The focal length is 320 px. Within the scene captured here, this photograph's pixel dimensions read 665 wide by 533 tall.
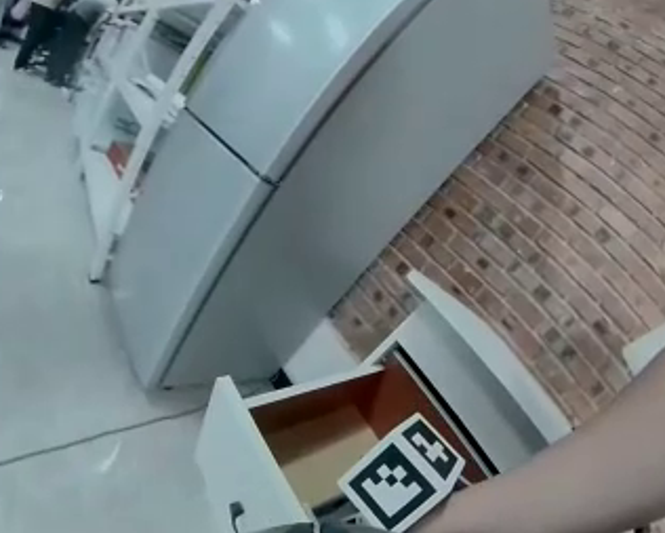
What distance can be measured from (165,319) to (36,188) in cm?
121.4

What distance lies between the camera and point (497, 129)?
3.220 feet

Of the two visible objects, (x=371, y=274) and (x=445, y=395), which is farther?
(x=371, y=274)

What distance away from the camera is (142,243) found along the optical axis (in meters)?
0.853

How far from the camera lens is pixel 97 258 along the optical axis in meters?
0.980

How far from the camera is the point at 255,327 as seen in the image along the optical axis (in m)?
0.900

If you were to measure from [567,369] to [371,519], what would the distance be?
31.16 inches

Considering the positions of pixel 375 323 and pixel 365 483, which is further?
pixel 375 323

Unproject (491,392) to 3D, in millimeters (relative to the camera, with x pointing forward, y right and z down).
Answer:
(348, 198, 144)

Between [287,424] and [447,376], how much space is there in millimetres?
231

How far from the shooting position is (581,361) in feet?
2.288

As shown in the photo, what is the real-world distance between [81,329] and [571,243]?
1430 mm

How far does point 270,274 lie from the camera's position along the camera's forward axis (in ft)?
2.610

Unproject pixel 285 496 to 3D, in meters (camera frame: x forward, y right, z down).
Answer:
(0.193, -0.035, 0.169)

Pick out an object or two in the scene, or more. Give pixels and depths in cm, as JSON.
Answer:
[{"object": "drawer", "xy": [312, 432], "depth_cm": 42.0}]

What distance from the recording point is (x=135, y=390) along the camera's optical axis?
751 millimetres

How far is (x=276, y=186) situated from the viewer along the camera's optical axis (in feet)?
2.119
